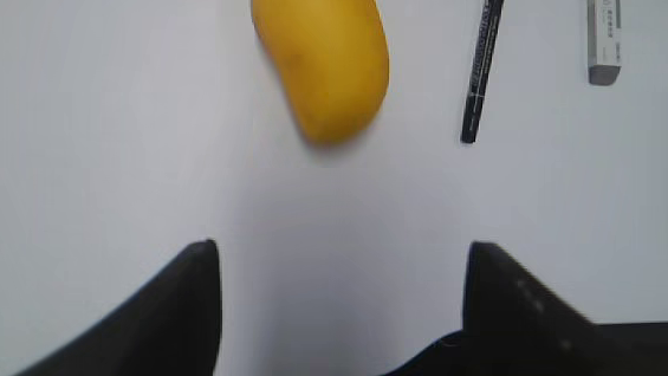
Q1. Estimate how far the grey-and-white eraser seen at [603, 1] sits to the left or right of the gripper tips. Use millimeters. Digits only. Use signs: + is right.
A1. +161

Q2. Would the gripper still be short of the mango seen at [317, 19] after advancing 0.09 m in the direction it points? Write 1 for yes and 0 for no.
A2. 1

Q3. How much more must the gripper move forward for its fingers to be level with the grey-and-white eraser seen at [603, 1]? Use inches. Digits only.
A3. 10.2

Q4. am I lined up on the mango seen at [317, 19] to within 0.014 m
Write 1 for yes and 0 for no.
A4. 0

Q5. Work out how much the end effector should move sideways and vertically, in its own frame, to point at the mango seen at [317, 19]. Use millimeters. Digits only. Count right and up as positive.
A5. [-10, +23]

